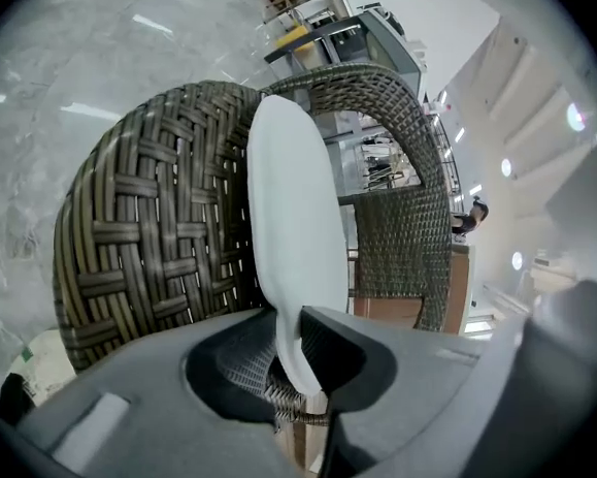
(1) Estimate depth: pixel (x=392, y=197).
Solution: 34 cm
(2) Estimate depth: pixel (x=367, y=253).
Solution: 38 cm
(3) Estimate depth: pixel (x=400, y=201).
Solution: 34 cm
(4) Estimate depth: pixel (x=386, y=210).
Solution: 35 cm
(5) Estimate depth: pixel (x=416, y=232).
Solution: 35 cm
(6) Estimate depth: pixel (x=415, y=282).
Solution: 35 cm
